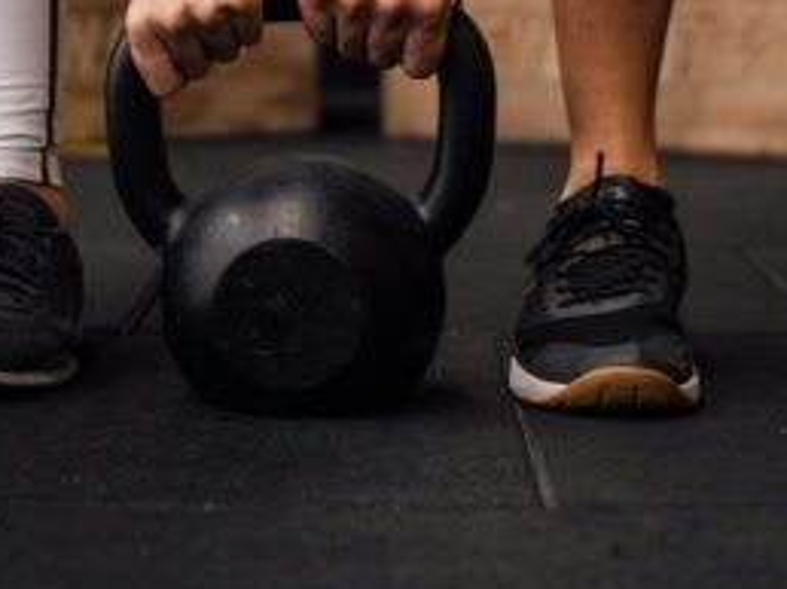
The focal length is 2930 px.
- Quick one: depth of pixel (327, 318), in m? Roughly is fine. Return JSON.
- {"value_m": 2.02}
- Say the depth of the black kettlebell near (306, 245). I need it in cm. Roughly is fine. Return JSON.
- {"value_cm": 201}
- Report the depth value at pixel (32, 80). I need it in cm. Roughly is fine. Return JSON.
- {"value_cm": 222}
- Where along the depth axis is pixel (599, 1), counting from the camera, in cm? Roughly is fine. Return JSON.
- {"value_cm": 227}
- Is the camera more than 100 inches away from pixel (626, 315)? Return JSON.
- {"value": false}
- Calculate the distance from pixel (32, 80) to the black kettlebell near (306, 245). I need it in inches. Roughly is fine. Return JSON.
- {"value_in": 13}
